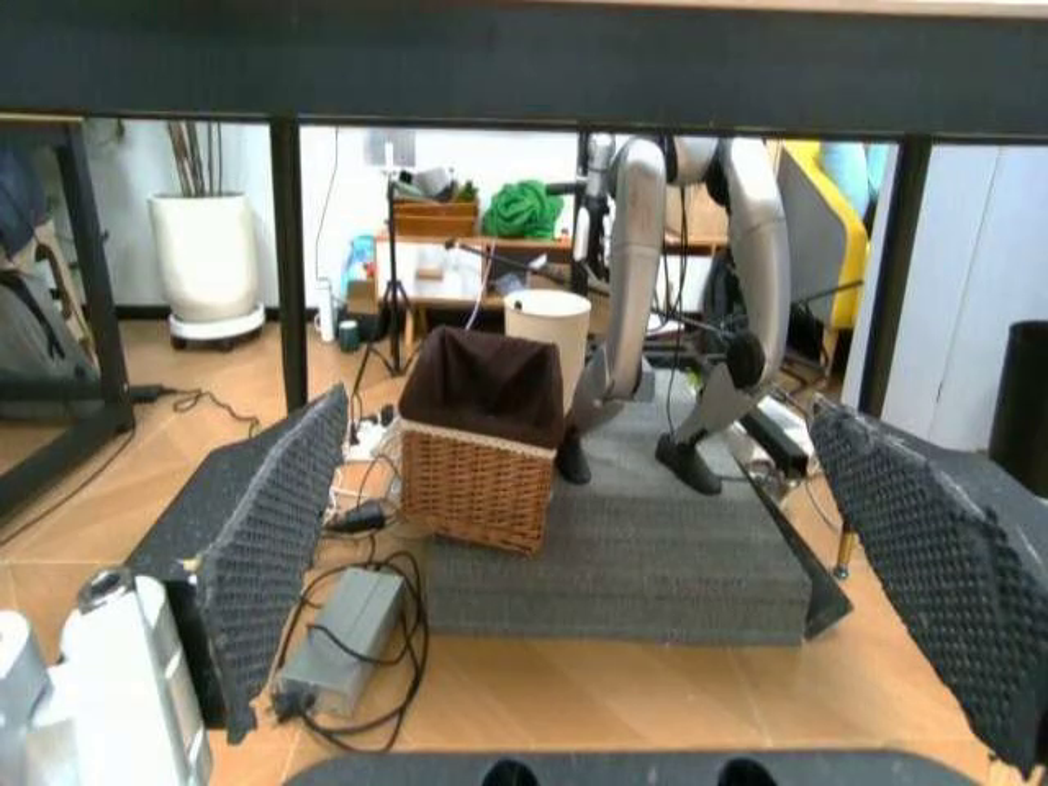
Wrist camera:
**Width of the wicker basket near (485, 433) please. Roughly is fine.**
Around 30 cm across.

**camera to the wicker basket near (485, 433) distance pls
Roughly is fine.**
Approximately 101 cm.

